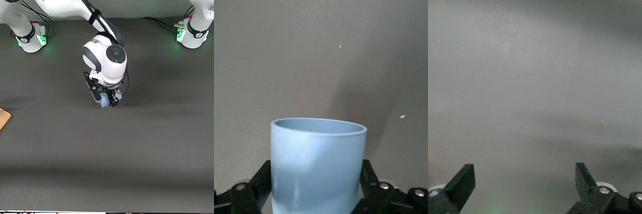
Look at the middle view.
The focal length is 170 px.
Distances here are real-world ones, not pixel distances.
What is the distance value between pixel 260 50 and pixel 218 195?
0.229 metres

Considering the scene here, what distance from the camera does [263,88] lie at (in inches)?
11.15

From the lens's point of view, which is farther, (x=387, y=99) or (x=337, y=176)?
(x=387, y=99)

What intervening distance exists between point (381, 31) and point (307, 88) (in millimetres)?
154

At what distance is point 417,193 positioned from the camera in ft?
0.319

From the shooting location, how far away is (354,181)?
12.2cm

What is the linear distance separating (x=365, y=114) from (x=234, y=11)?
0.271 meters

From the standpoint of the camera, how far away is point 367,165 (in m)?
0.139

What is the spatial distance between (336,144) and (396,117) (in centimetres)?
21.0

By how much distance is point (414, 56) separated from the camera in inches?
10.98

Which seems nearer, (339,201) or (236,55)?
(339,201)

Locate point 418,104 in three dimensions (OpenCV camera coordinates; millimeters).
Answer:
(162, -4, 280)

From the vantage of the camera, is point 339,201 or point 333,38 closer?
point 339,201

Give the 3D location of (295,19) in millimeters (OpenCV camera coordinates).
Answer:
(-41, -141, 280)

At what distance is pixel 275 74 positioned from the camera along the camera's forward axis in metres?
0.282

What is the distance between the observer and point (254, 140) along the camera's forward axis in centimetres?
28.5

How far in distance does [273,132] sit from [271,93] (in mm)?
173

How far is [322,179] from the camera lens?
10.8 cm

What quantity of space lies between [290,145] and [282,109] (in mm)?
182

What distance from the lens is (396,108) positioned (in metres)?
0.281

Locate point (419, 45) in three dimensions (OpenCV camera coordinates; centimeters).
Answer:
(16.2, -10.2, 27.8)
